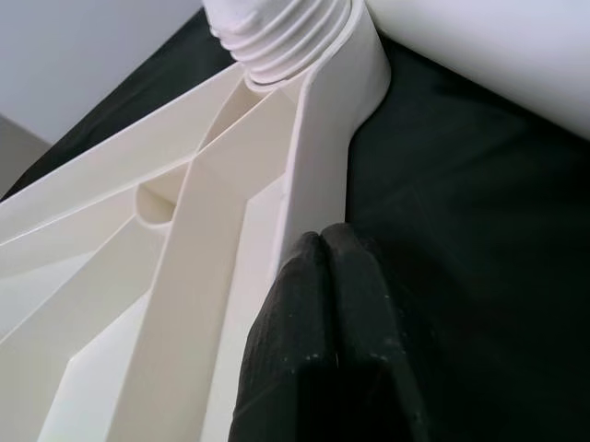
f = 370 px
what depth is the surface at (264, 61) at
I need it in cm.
About 14.0 cm.

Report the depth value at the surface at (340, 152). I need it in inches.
Around 5.6 in.

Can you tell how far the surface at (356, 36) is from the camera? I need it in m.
Looks like 0.138 m.

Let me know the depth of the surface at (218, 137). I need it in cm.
It's 16.1 cm away.

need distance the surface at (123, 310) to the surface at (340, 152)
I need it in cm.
I get 14.7 cm.

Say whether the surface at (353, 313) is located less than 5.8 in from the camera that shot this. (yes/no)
Yes

